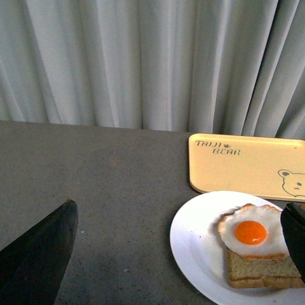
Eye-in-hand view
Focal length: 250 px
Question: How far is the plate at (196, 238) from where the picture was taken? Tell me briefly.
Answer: I'd estimate 37.8 cm.

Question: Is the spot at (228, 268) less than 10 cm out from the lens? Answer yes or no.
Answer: No.

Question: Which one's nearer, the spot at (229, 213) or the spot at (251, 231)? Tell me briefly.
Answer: The spot at (251, 231) is closest.

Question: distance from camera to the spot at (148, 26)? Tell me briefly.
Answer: Somewhere near 56.1 cm.

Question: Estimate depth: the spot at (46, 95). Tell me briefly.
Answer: Roughly 66.6 cm from the viewpoint.

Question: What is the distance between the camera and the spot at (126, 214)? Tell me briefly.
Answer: I'd say 43.3 cm.

